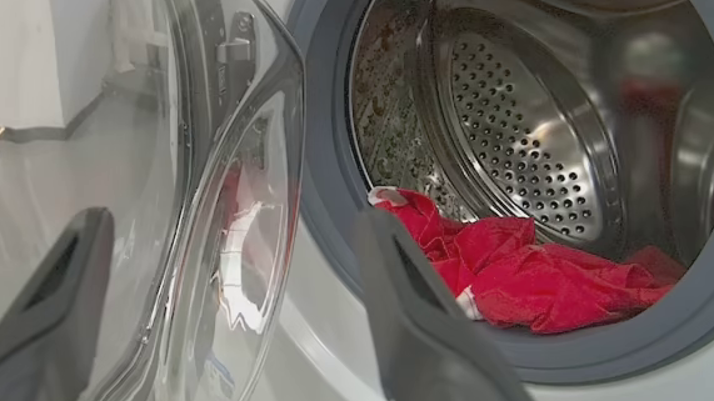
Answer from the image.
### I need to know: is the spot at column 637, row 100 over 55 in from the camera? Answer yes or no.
no

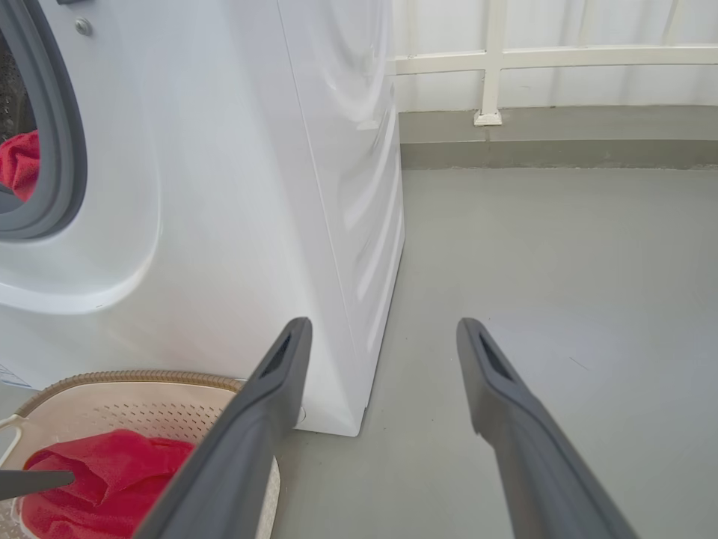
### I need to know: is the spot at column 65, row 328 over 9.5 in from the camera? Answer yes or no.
yes

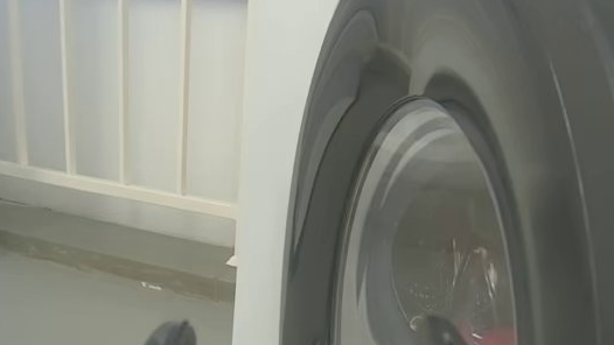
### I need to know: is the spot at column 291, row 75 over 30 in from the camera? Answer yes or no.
no

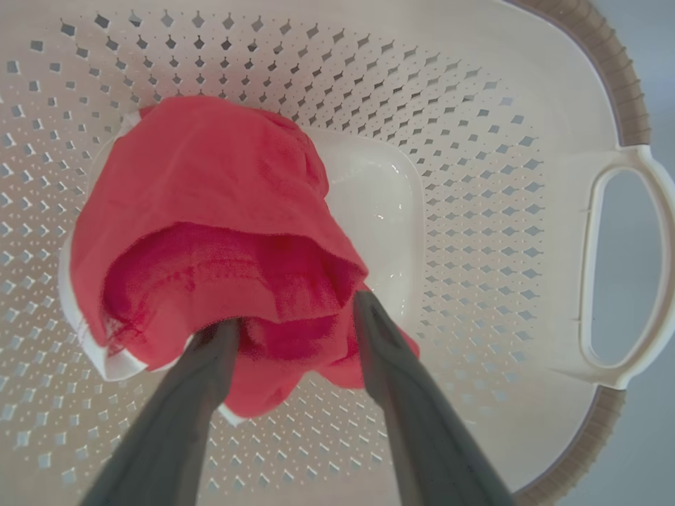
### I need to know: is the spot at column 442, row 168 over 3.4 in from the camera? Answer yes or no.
yes

